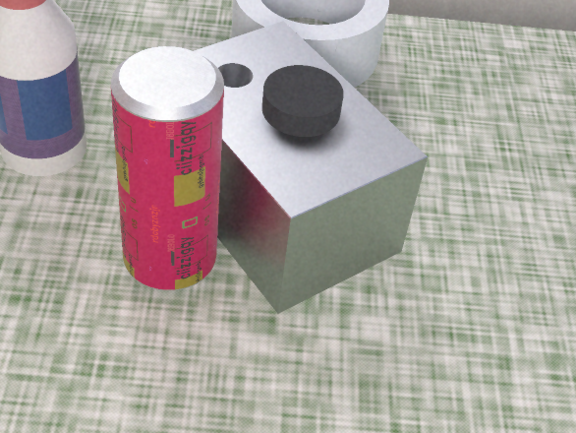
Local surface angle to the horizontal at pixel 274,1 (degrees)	90 deg
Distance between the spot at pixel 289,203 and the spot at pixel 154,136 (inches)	3.0 inches
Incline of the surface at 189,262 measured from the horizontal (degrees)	90 deg
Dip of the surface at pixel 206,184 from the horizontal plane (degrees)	90 deg
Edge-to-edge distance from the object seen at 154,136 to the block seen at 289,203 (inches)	0.2 inches
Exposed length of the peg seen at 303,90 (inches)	0.6 inches
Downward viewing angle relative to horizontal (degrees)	48 deg
